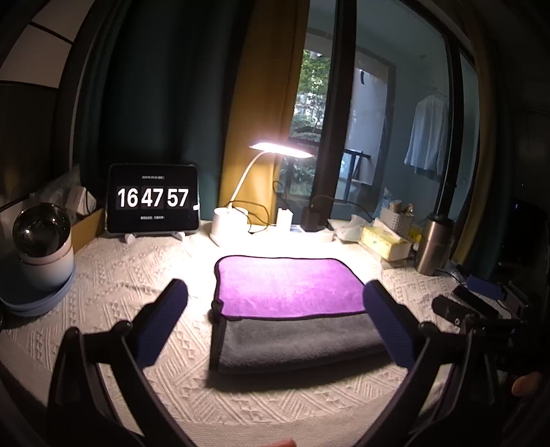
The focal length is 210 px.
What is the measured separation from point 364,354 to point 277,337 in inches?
4.86

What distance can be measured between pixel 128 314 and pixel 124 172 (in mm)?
365

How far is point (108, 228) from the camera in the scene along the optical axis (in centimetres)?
38.7

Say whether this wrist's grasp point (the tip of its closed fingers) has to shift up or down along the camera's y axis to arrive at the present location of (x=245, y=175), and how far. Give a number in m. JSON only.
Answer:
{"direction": "up", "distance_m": 0.150}

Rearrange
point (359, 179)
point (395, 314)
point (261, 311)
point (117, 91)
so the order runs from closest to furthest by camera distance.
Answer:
point (395, 314), point (261, 311), point (117, 91), point (359, 179)

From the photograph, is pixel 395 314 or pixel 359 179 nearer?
pixel 395 314

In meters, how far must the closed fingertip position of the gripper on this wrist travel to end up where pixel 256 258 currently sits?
0.335

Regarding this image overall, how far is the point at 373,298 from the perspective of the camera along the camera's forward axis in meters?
0.097

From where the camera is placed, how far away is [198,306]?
0.955 ft

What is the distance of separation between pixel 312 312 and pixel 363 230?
347 mm

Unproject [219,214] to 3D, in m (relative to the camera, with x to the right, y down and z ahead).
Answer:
(-0.132, -0.019, 0.505)

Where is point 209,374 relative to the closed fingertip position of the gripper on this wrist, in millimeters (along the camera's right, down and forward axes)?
(-73, 139, 56)

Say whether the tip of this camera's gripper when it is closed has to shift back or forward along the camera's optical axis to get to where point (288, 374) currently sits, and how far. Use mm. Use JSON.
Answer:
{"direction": "forward", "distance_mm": 74}

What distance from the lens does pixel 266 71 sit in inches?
17.17

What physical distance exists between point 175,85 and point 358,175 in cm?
252.4

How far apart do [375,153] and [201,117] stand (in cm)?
230.3

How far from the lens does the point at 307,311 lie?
1.053 ft

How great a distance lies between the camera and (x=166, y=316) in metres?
0.084

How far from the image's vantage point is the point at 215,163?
550mm

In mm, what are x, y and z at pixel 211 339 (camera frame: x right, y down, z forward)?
(-82, 154, 238)

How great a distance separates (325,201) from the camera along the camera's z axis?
755mm

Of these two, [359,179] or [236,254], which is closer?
[236,254]

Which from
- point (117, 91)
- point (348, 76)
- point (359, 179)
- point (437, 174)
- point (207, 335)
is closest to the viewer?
point (207, 335)

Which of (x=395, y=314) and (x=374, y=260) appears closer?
(x=395, y=314)

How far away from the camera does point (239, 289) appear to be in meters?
0.346

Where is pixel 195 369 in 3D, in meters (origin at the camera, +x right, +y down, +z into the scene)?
(-0.090, 0.170, 0.188)

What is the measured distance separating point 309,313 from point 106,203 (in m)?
0.506
